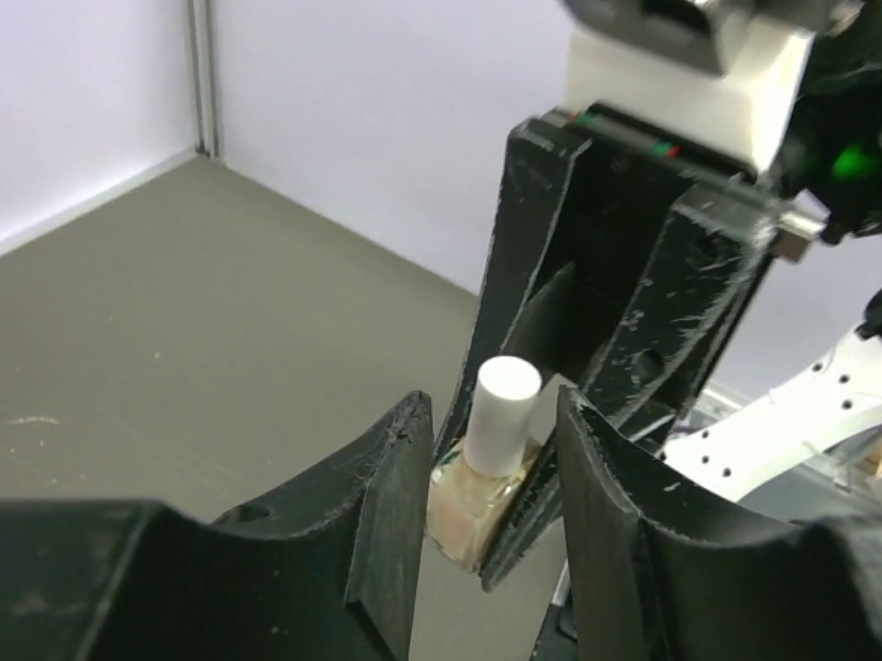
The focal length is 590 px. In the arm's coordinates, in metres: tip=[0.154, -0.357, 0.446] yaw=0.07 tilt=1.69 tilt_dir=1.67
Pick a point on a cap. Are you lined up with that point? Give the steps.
Cap: at (504, 400)
Spot straight below the gripper: (492, 402)
Offset right in the image ≈ 0.001 m
Offset up in the image ≈ -0.006 m
Image right, in the arm's axes = (cos(yaw), sin(yaw)) = (cos(0.07), sin(0.07)) = (0.998, 0.070)
Image up, in the arm's axes = (-sin(yaw), cos(yaw)) = (-0.070, 0.998)
Move = offset right · image right + offset up · image up = 0.001 · (0.998, 0.070) + (-0.006) · (-0.070, 0.998) = (0.001, -0.006) m
Target = tip + move = (0.154, -0.357) + (0.001, -0.006) = (0.155, -0.363) m
Distance to move = √(0.001² + (-0.006)²) = 0.006 m
Lined up (within 0.02 m)? 0.006 < 0.02, so yes
